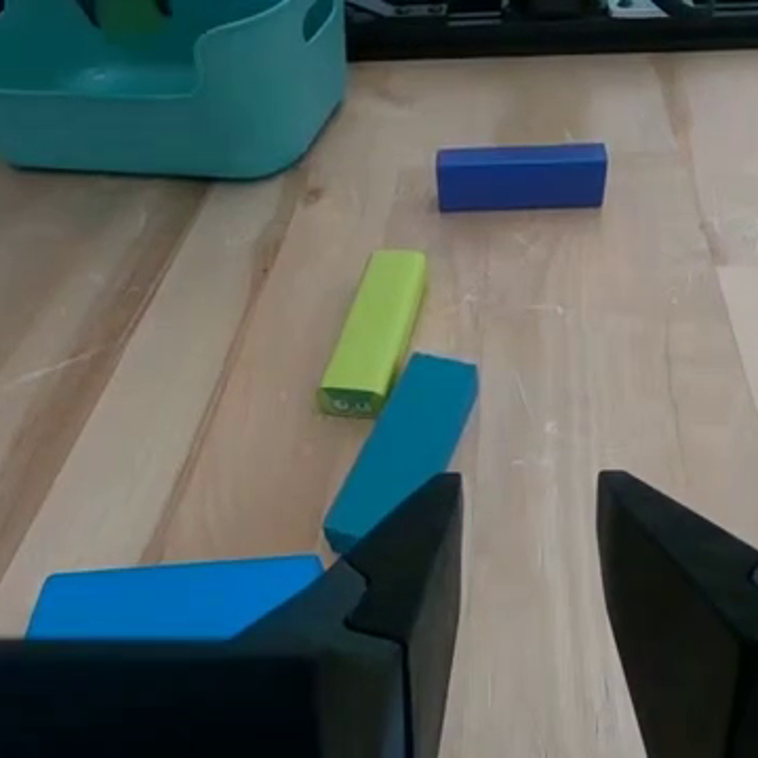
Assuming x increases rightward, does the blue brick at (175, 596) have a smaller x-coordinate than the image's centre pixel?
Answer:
Yes.
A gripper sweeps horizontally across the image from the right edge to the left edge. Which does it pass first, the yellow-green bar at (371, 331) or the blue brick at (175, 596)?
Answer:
The yellow-green bar.
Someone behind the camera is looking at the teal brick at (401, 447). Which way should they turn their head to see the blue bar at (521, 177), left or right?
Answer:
Right.
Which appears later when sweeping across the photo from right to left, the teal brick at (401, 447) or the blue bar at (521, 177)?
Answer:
The teal brick.
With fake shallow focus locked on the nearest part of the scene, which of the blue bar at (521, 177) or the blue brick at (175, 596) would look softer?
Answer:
The blue bar.
